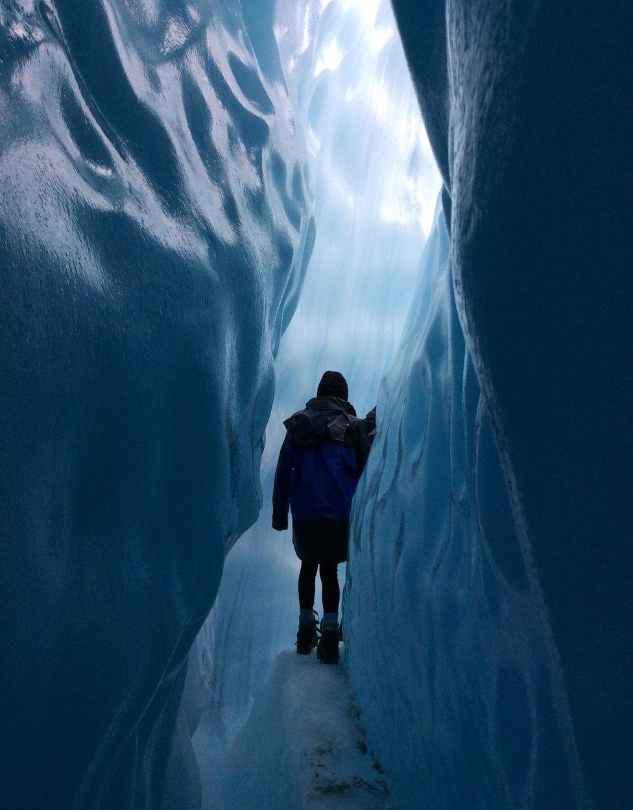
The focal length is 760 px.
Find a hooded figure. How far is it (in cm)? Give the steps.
Pixel: (318, 502)
Edges: (318, 655), (328, 371)
Size in pixels = √((328 - 318)² + (655 - 371)²) = 284 px
Actual size ≈ 170.0 cm
Distance = focal length × actual size / size in pixels = 760 × 170.0 / 284 = 454.9 cm
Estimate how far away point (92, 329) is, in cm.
284.1
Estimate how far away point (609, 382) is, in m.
1.950
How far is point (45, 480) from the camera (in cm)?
265.5
